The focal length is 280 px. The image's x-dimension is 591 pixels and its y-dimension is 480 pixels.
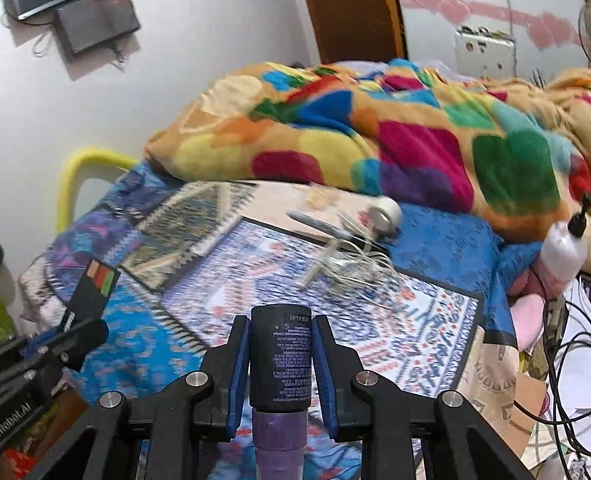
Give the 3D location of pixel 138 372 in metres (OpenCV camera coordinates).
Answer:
(-0.175, 0.147, 0.258)

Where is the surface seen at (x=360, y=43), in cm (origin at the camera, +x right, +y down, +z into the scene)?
(62.5, -182.3, 211.7)

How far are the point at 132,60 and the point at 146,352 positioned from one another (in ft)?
4.72

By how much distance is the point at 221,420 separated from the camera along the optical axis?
0.197 ft

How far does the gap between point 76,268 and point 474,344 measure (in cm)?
57.0

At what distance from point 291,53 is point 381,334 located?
2.66 m

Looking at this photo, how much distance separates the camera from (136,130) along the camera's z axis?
119.8cm

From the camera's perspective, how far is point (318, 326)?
4.19 inches

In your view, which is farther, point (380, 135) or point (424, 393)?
point (380, 135)

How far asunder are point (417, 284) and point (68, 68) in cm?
145.2

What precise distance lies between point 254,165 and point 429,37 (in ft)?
5.82

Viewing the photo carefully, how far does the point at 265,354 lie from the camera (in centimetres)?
10.1

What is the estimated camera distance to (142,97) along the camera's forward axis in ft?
3.84

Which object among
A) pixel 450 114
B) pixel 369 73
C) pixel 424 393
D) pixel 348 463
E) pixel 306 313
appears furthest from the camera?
pixel 369 73

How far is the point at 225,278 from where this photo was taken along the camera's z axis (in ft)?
1.07

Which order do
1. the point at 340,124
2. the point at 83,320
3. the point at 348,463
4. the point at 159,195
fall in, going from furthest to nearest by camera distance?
the point at 159,195, the point at 340,124, the point at 348,463, the point at 83,320

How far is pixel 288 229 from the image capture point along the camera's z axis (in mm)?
364

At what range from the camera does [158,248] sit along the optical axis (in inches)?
15.99

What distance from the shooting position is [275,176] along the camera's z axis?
0.49 meters

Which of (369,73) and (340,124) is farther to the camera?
(369,73)

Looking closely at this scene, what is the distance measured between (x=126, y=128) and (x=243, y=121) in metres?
0.94

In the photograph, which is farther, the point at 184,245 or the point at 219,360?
the point at 184,245

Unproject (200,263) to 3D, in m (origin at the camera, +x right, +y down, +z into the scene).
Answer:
(-0.124, 0.031, 0.355)
